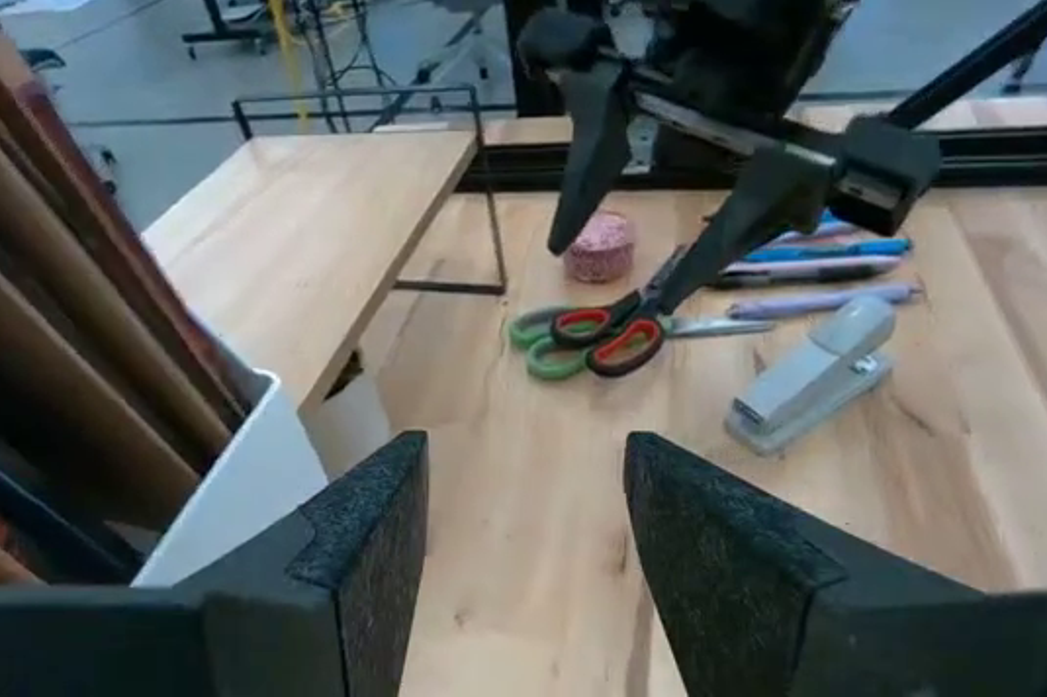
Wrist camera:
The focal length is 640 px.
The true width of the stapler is 4.8 cm.
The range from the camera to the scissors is 44.5 cm.
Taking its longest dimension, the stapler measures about 12.6 cm.
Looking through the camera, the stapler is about 39.5 cm away.
